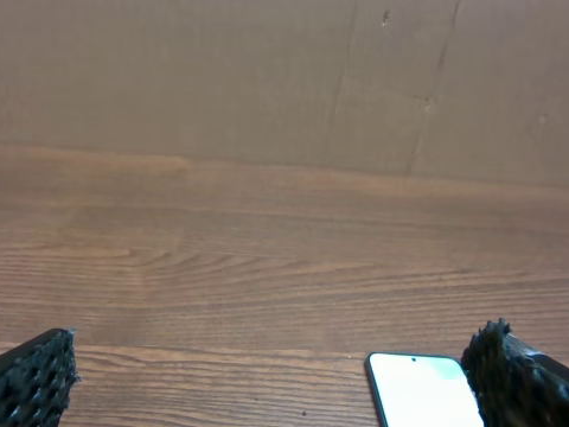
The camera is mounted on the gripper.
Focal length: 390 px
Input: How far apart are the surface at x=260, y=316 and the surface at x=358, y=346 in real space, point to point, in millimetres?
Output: 85 millimetres or so.
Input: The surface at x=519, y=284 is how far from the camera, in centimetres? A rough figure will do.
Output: It's roughly 43 centimetres from the lens.
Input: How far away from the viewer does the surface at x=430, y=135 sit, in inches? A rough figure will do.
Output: I'd say 25 inches.
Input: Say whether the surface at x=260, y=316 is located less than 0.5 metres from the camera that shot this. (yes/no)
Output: Yes.
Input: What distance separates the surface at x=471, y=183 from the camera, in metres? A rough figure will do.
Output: That's 0.66 metres.
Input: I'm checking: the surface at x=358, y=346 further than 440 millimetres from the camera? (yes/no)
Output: No.
